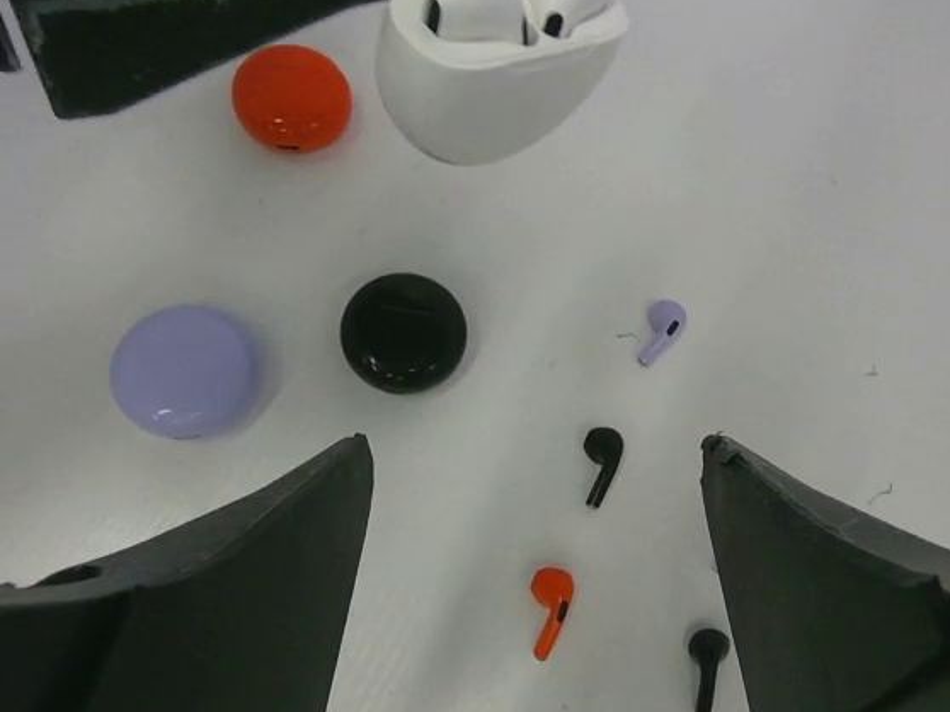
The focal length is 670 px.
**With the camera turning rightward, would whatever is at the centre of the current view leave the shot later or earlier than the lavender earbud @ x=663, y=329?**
earlier

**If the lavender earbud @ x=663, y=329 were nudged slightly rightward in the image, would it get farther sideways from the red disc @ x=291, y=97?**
yes

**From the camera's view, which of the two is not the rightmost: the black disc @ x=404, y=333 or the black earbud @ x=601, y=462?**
the black disc

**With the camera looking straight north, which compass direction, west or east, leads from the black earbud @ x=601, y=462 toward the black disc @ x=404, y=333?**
west

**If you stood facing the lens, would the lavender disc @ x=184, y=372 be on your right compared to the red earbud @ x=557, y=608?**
yes

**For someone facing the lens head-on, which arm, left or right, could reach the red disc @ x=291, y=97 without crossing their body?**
right

